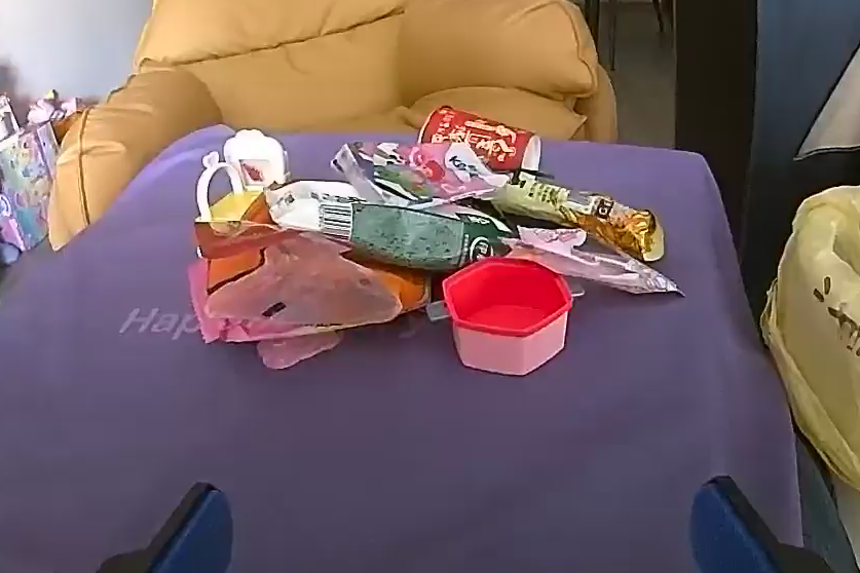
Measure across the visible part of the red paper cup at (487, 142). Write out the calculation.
True size ~ 9.3 cm
Edges: (424, 122), (538, 159)
Apparent size = sqrt((538 - 424)**2 + (159 - 122)**2) = 120 px
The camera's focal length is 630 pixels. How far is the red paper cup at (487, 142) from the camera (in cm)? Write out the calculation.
Distance from the camera = focal length * true size / apparent size = 630 * 9.3 / 120 = 48.8 cm
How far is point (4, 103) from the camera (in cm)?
175.8
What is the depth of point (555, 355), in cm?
34.0
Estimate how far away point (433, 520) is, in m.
0.260
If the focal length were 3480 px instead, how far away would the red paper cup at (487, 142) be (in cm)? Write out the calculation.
Distance from the camera = focal length * true size / apparent size = 3480 * 9.3 / 120 = 269.7 cm
